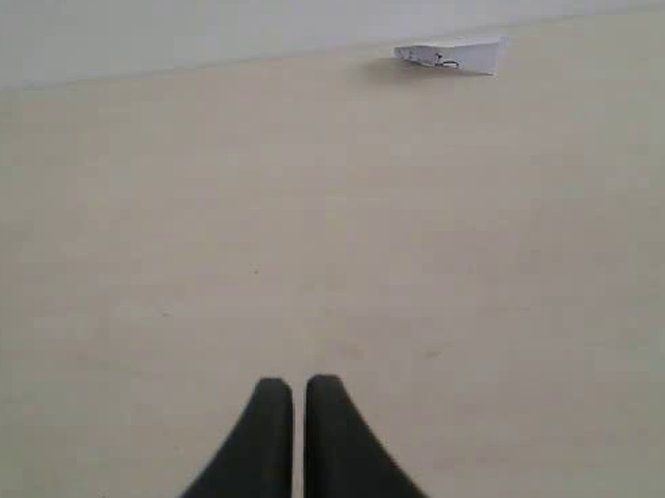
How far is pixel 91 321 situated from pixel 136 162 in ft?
0.591

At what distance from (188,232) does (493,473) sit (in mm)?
251

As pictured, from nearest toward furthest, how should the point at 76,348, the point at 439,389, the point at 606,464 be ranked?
the point at 606,464 → the point at 439,389 → the point at 76,348

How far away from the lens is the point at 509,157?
470 millimetres

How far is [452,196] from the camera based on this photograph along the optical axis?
1.451 ft

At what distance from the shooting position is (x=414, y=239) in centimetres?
41.2

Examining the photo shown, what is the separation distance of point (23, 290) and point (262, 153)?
0.656 feet

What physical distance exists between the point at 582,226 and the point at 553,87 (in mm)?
184

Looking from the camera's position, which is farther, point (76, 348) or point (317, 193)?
point (317, 193)

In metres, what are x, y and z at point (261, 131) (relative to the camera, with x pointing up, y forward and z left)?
(0.096, 0.541, 0.059)

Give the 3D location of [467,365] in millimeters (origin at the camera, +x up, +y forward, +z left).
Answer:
(-57, 331, -66)

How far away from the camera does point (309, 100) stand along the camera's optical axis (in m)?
0.577

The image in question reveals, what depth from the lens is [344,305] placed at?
14.64 inches

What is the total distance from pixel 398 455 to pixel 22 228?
32.3cm

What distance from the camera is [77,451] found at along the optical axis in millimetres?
314

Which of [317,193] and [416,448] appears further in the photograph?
[317,193]

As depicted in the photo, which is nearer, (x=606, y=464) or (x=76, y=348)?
(x=606, y=464)

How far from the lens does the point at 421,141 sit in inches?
19.73

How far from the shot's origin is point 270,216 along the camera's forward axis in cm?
44.7

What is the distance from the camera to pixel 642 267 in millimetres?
372

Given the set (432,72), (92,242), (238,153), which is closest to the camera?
(92,242)

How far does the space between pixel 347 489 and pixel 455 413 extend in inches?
9.48

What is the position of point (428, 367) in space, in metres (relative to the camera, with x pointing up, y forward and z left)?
(-0.059, 0.332, -0.047)
